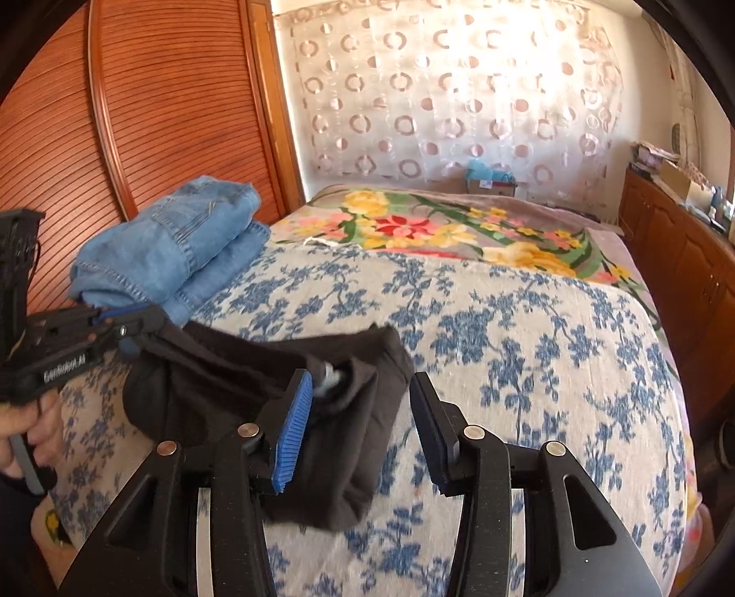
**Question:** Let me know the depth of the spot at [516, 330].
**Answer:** 223 mm

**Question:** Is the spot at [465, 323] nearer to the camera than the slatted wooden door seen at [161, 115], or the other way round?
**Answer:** the spot at [465, 323]

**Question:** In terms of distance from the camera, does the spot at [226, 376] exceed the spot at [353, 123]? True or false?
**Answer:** false

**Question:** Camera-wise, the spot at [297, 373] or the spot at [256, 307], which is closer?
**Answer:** the spot at [297, 373]

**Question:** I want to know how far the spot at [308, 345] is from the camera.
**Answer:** 234 mm

